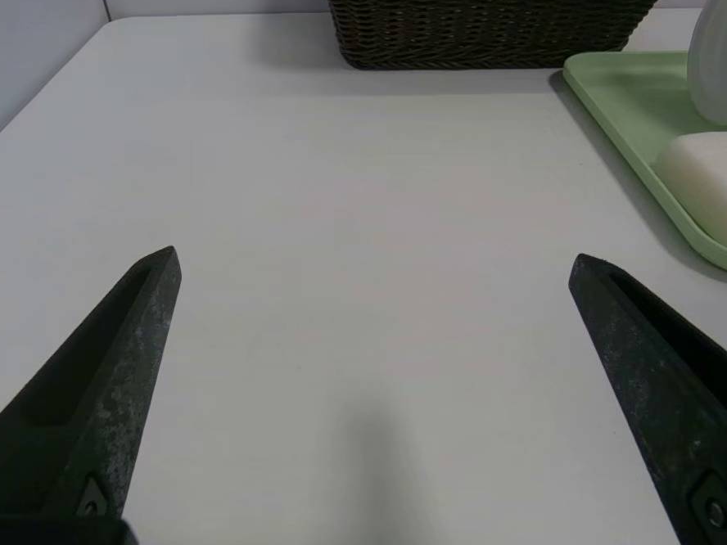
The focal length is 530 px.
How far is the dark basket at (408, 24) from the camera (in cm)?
42.6
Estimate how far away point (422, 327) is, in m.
0.23
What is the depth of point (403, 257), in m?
0.27
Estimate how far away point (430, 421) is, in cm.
20.0
